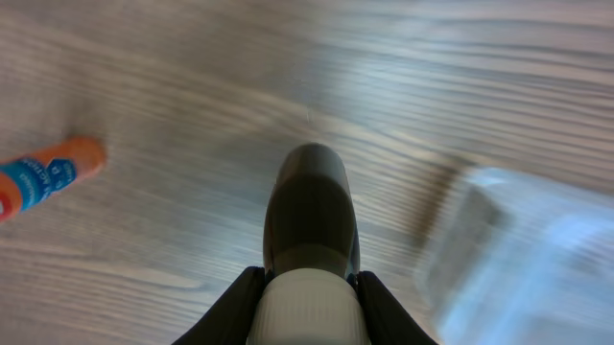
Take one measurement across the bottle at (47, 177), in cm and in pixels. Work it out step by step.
Physical span: about 2.1 cm
Opposite edges: (35, 153), (55, 191)
Span in pixels = sqrt((55 - 35)^2 + (191 - 153)^2) = 43 px
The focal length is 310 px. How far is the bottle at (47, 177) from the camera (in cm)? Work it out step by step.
Distance = focal length * physical span / span in pixels = 310 * 2.1 / 43 = 15.1 cm
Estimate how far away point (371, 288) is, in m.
0.078
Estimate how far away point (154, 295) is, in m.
0.244
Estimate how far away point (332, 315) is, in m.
0.066
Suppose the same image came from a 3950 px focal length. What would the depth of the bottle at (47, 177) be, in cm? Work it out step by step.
Distance = focal length * physical span / span in pixels = 3950 * 2.1 / 43 = 192.9 cm
